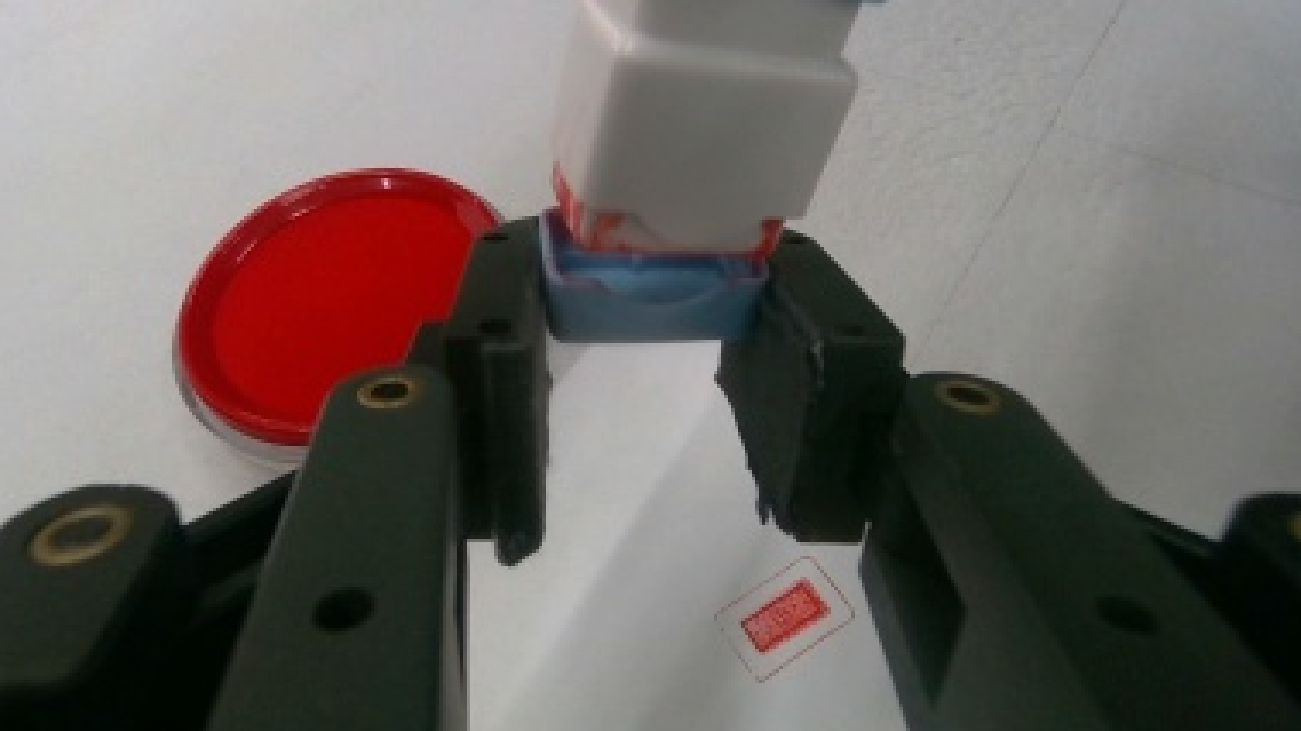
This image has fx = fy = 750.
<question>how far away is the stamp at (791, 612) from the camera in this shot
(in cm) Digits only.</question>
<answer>13.3</answer>
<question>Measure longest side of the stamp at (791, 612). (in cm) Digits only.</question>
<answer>2.1</answer>
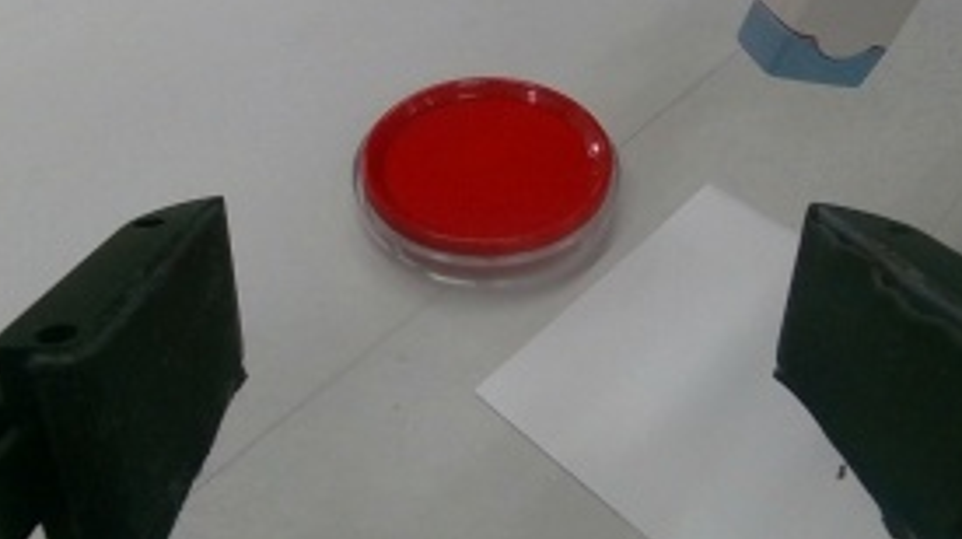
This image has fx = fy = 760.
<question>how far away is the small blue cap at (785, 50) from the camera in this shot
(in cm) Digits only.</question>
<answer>15.2</answer>
